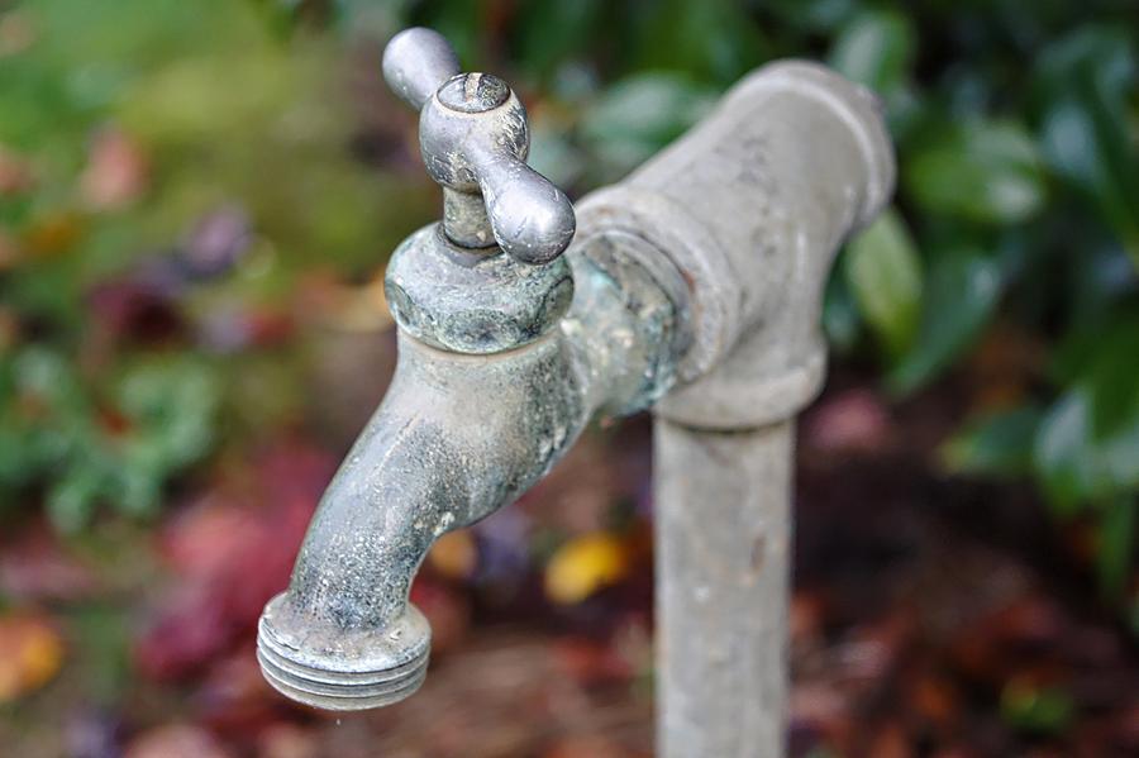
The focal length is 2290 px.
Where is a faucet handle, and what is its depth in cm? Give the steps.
Position in the image: (477, 152)
Edges: (404, 31), (546, 261)
Span in the image = sqrt((546 - 404)^2 + (261 - 31)^2) = 270 px
Physical span: about 4.2 cm
Depth = focal length * physical span / span in the image = 2290 * 4.2 / 270 = 35.6 cm
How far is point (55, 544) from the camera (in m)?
0.714
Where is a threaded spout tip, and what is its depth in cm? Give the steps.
Position in the image: (342, 659)
Edges: (257, 653), (427, 666)
Span in the image = sqrt((427 - 257)^2 + (666 - 653)^2) = 170 px
Physical span: about 2.8 cm
Depth = focal length * physical span / span in the image = 2290 * 2.8 / 170 = 37.7 cm
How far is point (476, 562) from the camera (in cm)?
68.8
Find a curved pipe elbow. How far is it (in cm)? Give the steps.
Position in the image: (410, 509)
Edges: (286, 694), (552, 334)
Span in the image = sqrt((552 - 286)^2 + (694 - 334)^2) = 448 px
Physical span: about 7.4 cm
Depth = focal length * physical span / span in the image = 2290 * 7.4 / 448 = 37.8 cm
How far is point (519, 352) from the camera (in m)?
0.378
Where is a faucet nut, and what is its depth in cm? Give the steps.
Position in the image: (472, 295)
Edges: (384, 282), (568, 308)
Span in the image = sqrt((568 - 384)^2 + (308 - 282)^2) = 186 px
Physical span: about 3.0 cm
Depth = focal length * physical span / span in the image = 2290 * 3.0 / 186 = 36.9 cm
